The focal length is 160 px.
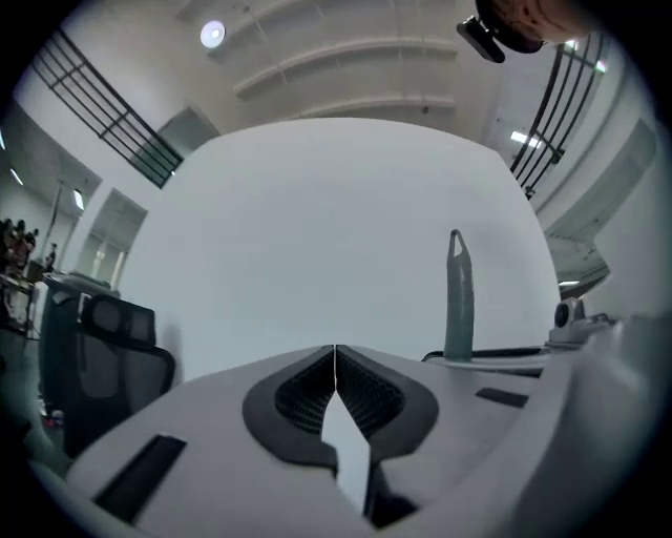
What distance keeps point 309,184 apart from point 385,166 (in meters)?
0.372

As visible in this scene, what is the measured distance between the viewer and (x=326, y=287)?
0.509 meters

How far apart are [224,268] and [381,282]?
68.3 centimetres

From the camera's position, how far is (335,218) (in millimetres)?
600

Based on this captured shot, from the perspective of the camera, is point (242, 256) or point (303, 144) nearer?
point (242, 256)

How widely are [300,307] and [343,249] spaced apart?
0.243 metres

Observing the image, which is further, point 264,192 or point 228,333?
point 264,192

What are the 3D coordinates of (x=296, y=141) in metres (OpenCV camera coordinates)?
(-0.266, -0.887, 0.945)

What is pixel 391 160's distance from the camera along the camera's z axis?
0.653 meters

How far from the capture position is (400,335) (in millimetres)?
416

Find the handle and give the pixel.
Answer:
(458, 298)

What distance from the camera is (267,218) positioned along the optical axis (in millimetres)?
703

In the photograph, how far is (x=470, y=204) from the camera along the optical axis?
487mm

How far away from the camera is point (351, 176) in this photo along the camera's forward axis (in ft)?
2.196

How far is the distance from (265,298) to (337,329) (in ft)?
0.936

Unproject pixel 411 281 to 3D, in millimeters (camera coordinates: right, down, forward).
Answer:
(239, 48, 462)

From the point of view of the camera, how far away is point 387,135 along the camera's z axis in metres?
0.740

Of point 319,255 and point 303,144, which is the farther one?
point 303,144
